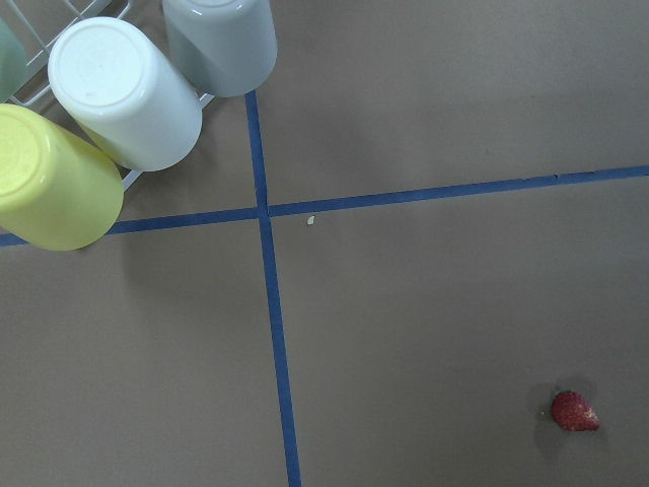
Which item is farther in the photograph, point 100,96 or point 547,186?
point 547,186

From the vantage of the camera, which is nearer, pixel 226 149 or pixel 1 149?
pixel 1 149

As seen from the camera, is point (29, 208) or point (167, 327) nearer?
point (29, 208)

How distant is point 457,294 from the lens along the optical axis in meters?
0.40

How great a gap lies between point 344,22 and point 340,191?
15.8 cm

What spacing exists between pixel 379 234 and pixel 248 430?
0.627 ft

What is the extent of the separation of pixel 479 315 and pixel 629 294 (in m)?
0.14

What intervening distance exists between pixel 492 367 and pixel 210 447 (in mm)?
237

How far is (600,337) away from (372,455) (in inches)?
8.67

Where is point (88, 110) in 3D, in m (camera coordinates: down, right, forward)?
(-0.071, -0.123, 0.246)

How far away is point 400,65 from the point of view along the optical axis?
0.43m

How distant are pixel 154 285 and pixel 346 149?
0.648ft

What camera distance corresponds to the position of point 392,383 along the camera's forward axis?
0.39 metres

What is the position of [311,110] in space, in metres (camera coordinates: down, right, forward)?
(-0.120, -0.012, 0.415)

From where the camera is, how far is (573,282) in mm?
411

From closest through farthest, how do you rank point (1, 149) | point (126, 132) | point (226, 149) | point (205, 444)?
point (1, 149) → point (126, 132) → point (205, 444) → point (226, 149)

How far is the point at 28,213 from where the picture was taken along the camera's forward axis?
245 millimetres

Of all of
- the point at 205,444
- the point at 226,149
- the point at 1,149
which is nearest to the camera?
the point at 1,149

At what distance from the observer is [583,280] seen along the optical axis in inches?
16.22

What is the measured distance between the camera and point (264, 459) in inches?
14.57

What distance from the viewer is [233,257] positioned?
0.39 meters

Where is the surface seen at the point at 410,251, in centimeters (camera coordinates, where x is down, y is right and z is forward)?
(0.4, 7.3, 40.4)

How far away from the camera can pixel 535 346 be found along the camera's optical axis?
40.0 centimetres
